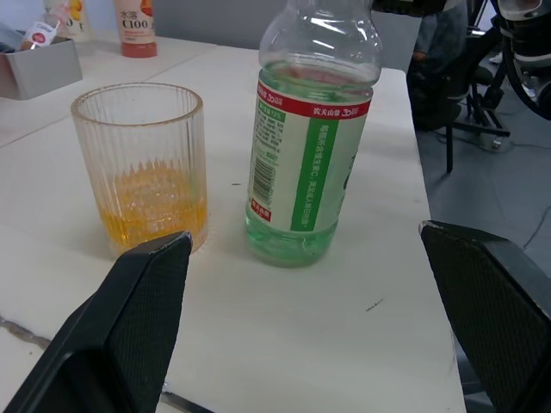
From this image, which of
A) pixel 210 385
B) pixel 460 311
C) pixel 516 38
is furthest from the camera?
pixel 516 38

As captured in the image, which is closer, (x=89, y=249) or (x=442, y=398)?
(x=442, y=398)

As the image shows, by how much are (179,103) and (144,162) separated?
57 mm

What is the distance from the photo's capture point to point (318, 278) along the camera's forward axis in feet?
0.699

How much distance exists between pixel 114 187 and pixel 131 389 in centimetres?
14.1

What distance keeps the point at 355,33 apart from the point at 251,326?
6.09 inches

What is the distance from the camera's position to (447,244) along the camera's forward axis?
0.283ft

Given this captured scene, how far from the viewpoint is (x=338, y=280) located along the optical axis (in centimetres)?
21.2

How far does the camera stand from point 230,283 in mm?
206

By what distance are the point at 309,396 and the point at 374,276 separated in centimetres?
8.9

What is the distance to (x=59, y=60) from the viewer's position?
44.4 cm

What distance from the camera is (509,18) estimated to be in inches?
12.19

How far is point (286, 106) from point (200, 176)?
2.81 inches

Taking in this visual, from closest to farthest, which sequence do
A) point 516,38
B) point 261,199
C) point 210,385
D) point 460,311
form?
point 460,311 → point 210,385 → point 261,199 → point 516,38

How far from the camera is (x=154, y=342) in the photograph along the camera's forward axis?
7.2cm

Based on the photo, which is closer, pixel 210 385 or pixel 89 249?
pixel 210 385

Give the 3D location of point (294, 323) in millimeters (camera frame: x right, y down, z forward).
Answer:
(11, 64, 185)

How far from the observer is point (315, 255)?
0.221 meters

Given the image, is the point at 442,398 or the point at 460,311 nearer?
the point at 460,311

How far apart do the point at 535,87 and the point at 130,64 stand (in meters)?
0.566

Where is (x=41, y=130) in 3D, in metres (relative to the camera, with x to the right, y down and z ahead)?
(-0.245, -0.080, 0.354)

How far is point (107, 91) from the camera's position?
7.82 inches

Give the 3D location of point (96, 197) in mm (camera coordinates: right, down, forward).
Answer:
(-102, -5, 194)
